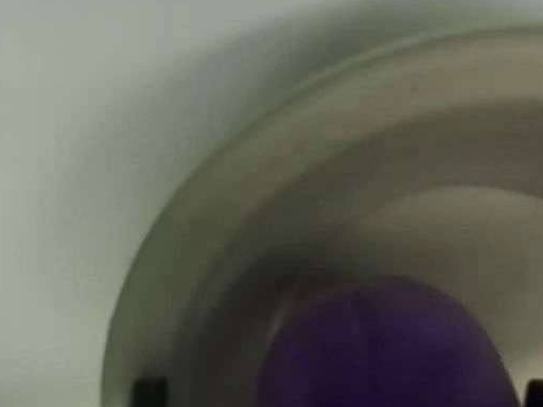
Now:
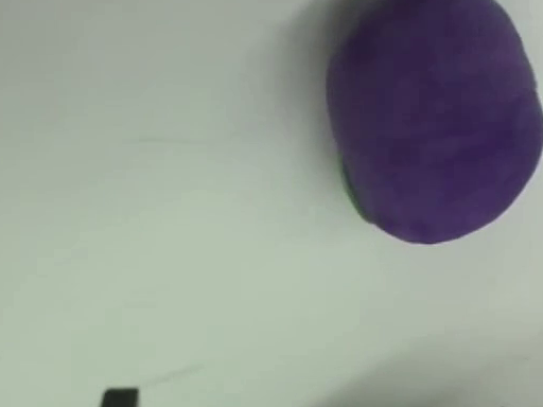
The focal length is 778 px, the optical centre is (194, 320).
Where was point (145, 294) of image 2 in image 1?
out of view
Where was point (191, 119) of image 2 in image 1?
out of view
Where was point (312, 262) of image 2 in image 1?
out of view
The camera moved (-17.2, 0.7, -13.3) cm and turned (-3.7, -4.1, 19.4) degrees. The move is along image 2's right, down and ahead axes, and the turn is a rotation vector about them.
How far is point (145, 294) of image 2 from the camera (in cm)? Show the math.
In image 1: out of view, so can't triangulate
Depth by eye ≈ 33.6 cm
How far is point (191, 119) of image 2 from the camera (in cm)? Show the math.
In image 1: out of view, so can't triangulate
Depth by eye ≈ 30.3 cm
